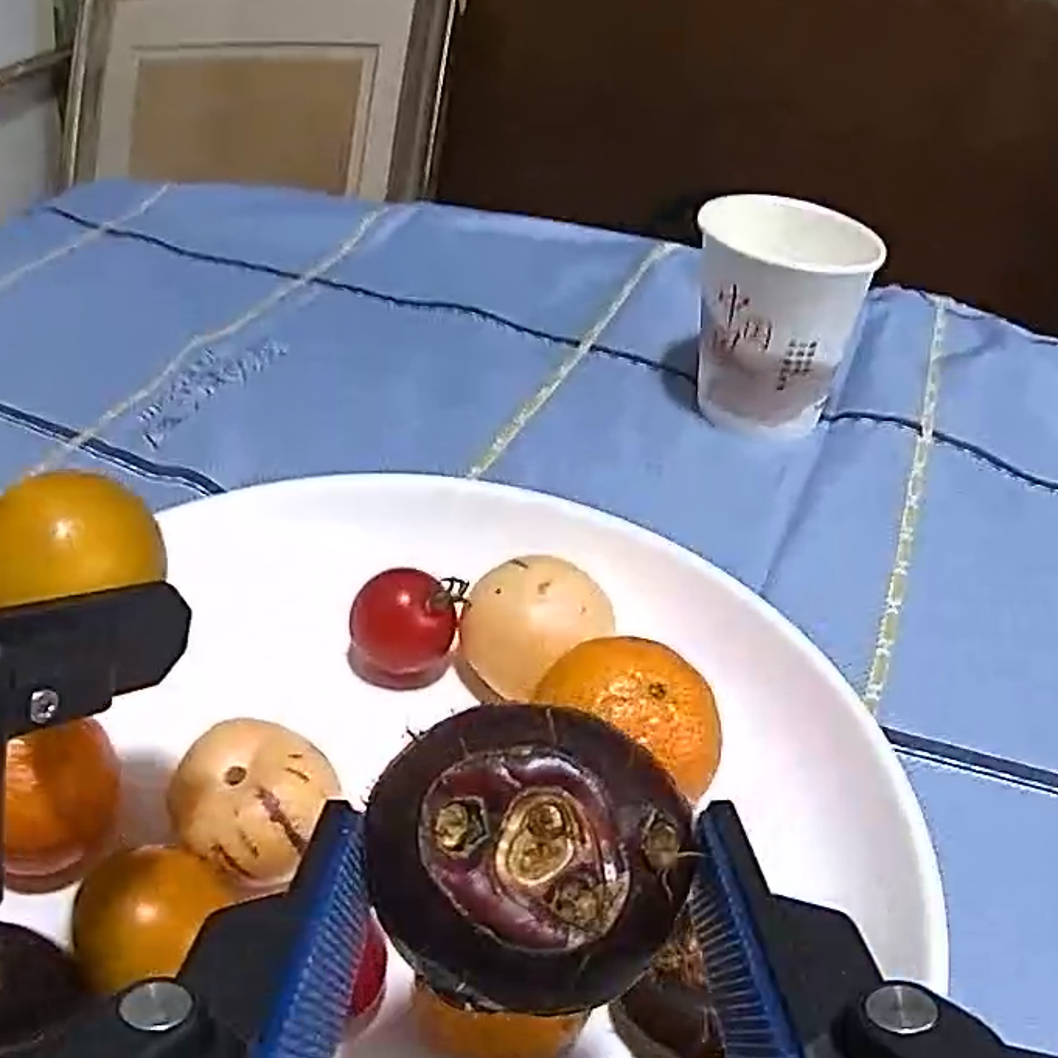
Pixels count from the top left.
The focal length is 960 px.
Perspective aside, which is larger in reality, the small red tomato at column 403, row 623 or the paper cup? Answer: The paper cup
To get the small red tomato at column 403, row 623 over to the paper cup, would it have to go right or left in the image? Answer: Right
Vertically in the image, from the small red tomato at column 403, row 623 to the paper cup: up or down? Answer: Up
